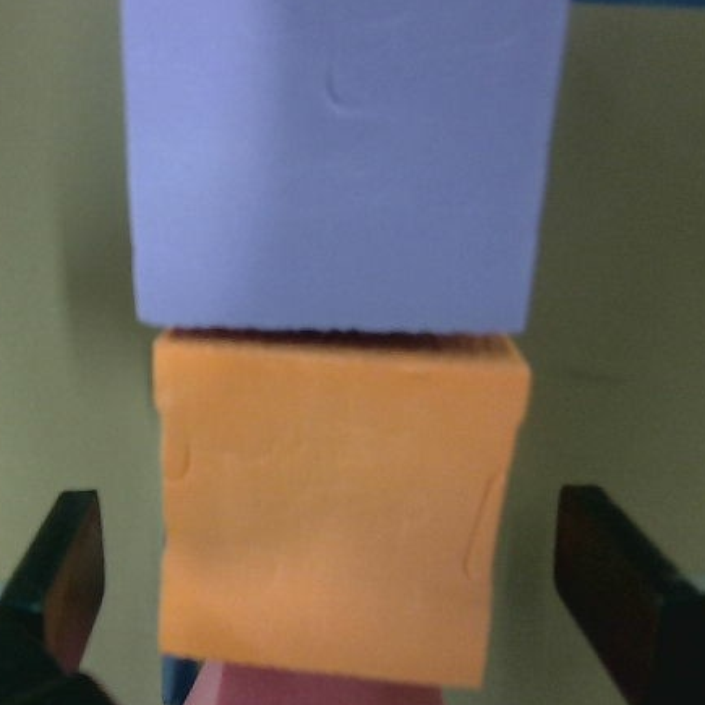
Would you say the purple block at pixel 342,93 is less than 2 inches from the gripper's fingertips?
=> Nope
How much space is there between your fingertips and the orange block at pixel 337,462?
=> It measures 4.3 centimetres.
